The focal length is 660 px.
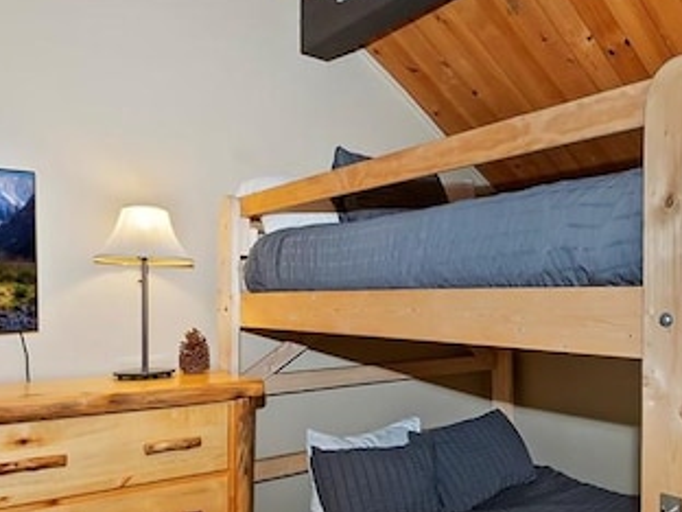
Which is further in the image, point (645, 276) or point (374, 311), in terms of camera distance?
point (374, 311)

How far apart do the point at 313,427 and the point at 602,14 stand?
6.56ft

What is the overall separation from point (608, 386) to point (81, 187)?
226 centimetres

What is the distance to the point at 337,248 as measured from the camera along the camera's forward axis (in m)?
1.92

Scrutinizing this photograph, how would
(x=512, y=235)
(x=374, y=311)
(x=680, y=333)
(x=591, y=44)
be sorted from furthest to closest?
(x=591, y=44)
(x=374, y=311)
(x=512, y=235)
(x=680, y=333)

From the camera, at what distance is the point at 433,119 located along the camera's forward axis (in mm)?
3229

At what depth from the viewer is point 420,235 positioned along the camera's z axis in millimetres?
1579

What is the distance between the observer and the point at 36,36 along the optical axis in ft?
8.00

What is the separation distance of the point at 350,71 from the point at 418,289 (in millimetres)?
1747

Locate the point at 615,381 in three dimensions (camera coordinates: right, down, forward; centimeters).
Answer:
(125, 57, 278)

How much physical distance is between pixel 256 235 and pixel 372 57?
1095mm

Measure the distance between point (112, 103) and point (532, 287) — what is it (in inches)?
71.5

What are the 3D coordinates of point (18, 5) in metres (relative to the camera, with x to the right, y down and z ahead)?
(-0.99, -0.79, 2.42)

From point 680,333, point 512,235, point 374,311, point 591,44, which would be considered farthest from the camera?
point 591,44

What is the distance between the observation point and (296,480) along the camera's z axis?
2825 mm

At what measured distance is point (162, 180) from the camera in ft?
8.63

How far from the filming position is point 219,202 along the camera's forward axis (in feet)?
8.90

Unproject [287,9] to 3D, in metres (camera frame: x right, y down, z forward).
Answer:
(-0.19, -1.02, 2.92)

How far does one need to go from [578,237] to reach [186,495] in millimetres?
1422

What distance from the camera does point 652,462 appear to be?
39.6 inches

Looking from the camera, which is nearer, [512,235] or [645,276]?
[645,276]

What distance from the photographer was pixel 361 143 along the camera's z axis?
307 cm
